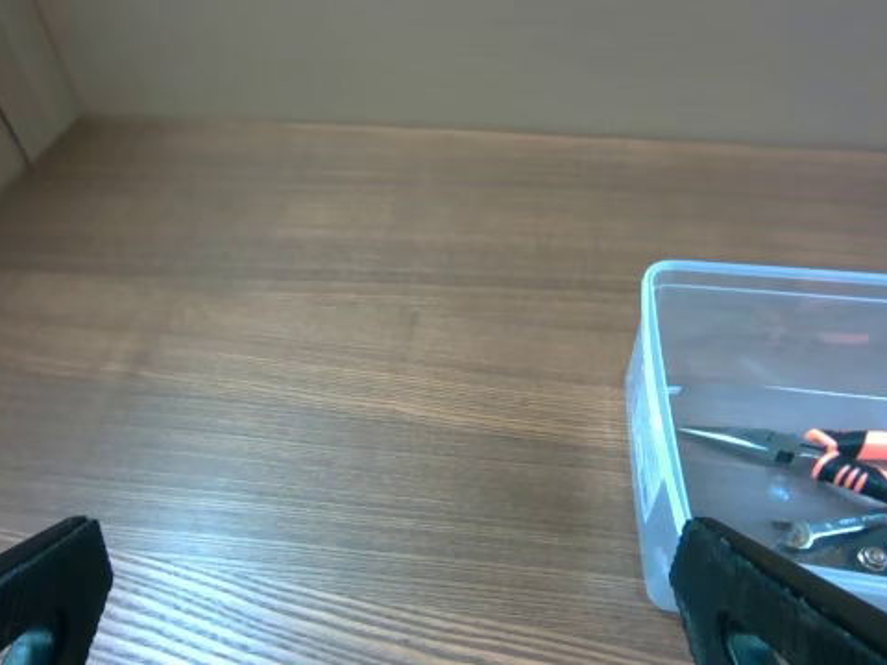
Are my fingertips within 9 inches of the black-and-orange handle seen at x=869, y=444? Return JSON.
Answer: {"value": false}
